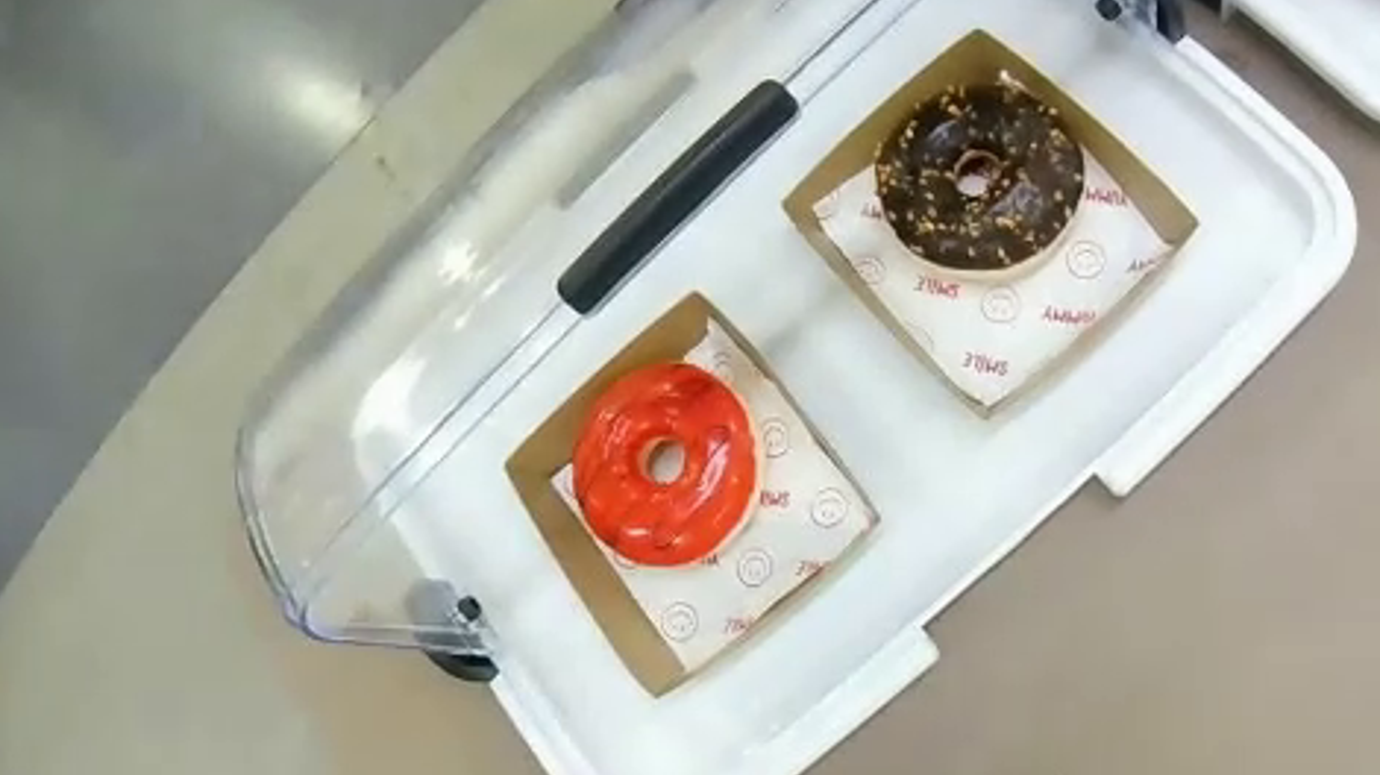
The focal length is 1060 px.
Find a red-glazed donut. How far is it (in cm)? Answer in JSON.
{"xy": [665, 403], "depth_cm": 48.4}
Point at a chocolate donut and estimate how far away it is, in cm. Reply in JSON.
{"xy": [985, 168], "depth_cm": 44.4}
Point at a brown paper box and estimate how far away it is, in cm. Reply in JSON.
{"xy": [979, 57], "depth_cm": 44.8}
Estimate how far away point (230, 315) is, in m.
1.882
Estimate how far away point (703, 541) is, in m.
0.478
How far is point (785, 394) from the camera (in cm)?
47.5
